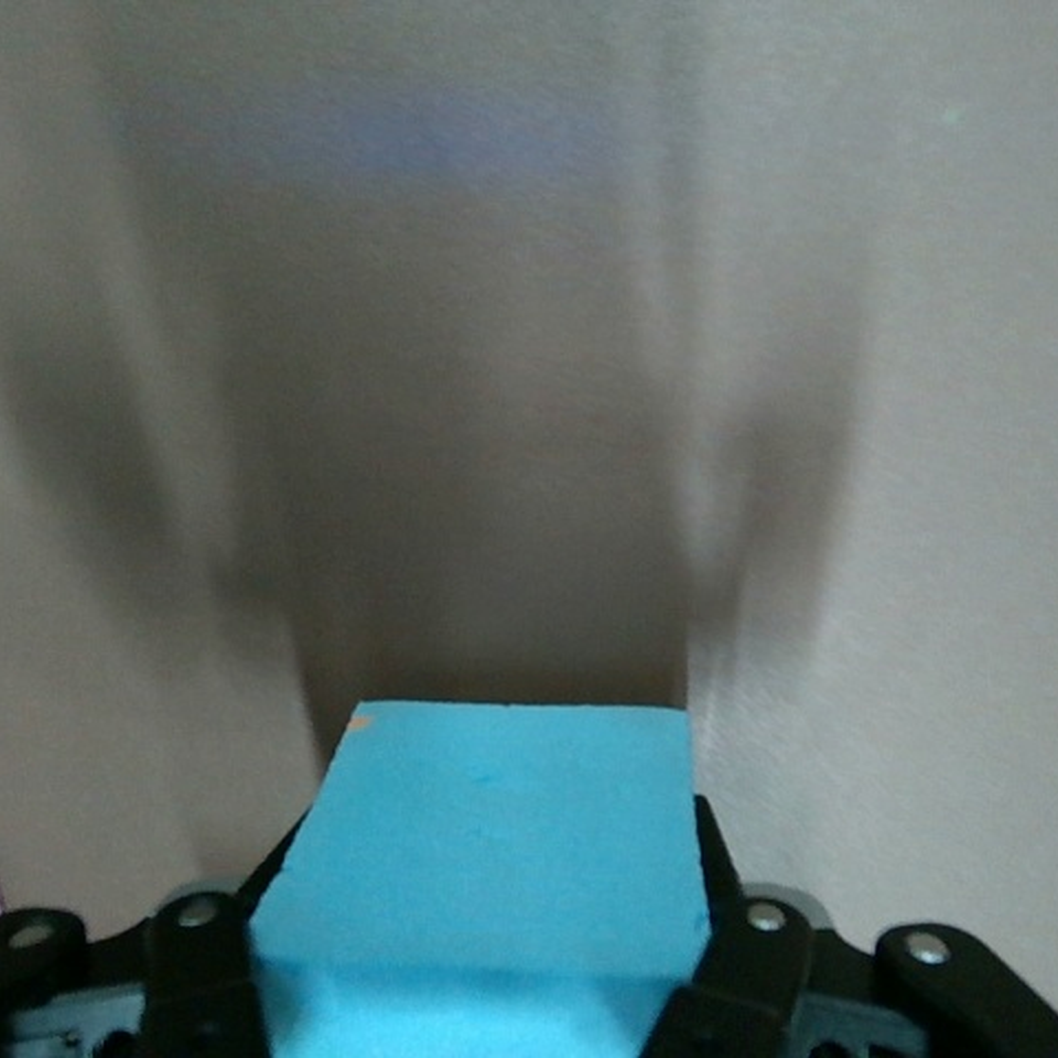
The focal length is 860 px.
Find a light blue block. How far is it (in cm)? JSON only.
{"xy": [483, 891], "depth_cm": 11.7}
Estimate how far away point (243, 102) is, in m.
0.129
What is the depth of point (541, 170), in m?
0.130
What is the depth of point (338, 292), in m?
0.138
